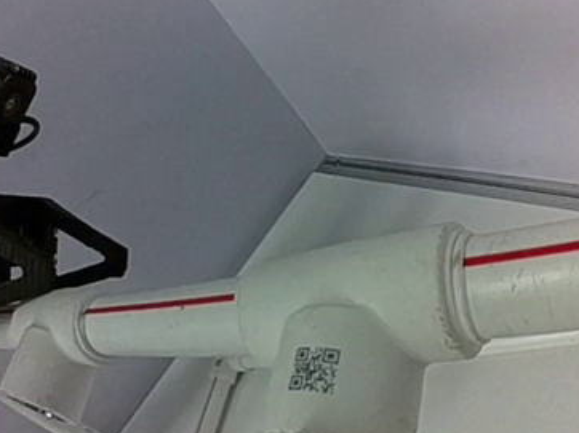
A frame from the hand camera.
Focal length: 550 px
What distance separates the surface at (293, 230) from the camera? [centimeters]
84.4

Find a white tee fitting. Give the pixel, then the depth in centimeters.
(338, 312), 12.7 centimeters

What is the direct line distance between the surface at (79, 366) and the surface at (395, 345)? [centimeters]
14.5

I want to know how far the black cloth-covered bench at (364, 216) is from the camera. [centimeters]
Black cloth-covered bench not found

